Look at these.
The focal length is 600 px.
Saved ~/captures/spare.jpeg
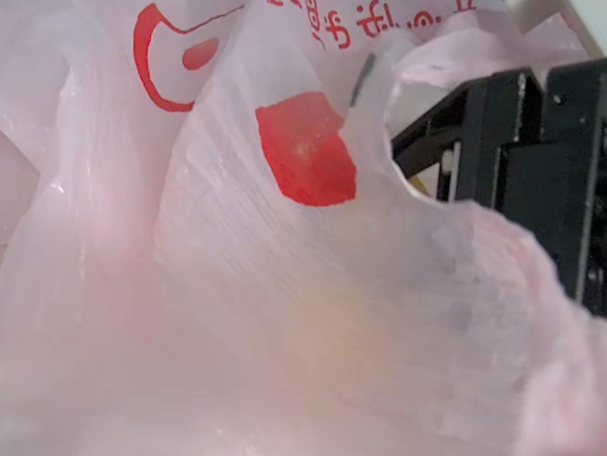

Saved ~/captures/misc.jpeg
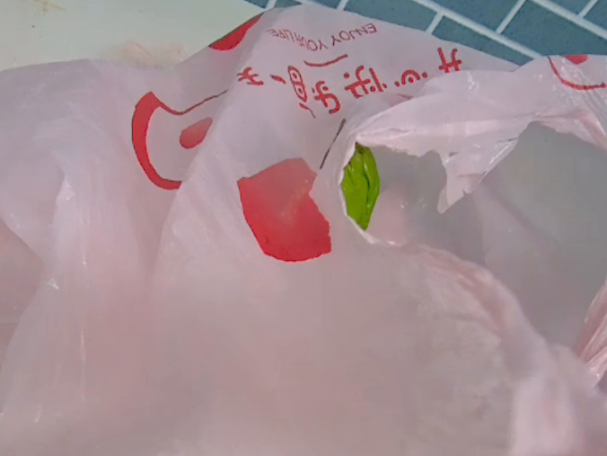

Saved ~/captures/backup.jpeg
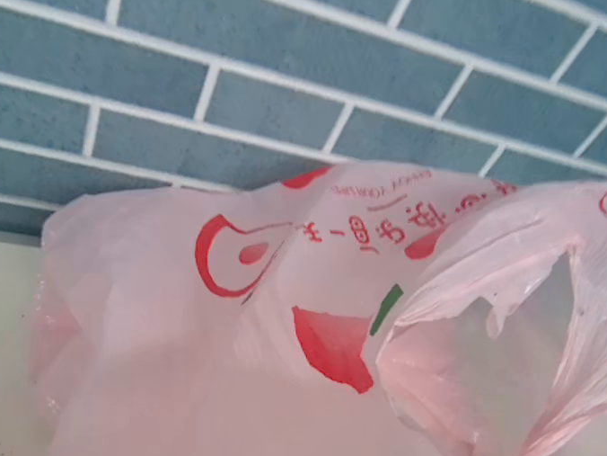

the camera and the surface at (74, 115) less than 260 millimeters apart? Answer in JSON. {"estimate": false}
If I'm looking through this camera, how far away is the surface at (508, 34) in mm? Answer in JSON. {"estimate_mm": 436}
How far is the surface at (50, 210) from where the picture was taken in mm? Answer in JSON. {"estimate_mm": 422}
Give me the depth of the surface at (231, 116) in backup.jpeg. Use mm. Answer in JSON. {"estimate_mm": 420}
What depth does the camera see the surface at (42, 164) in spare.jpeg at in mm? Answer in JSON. {"estimate_mm": 189}
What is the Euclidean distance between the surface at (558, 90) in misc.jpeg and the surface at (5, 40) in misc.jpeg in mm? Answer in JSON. {"estimate_mm": 340}
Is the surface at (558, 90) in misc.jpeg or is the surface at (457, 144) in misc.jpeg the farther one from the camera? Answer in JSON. {"estimate": "surface at (558, 90) in misc.jpeg"}
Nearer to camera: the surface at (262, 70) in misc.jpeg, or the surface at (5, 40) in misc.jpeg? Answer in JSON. {"estimate": "surface at (262, 70) in misc.jpeg"}
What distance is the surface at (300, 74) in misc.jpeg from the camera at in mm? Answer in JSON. {"estimate_mm": 229}
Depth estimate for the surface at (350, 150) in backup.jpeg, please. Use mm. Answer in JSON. {"estimate_mm": 463}
